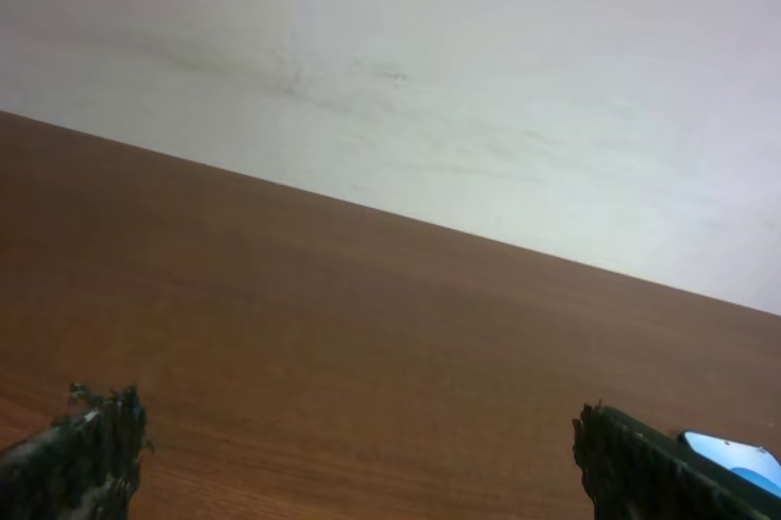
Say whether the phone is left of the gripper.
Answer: No.
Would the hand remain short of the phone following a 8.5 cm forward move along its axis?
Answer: Yes.
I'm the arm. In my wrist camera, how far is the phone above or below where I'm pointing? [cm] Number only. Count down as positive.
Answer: 22.5
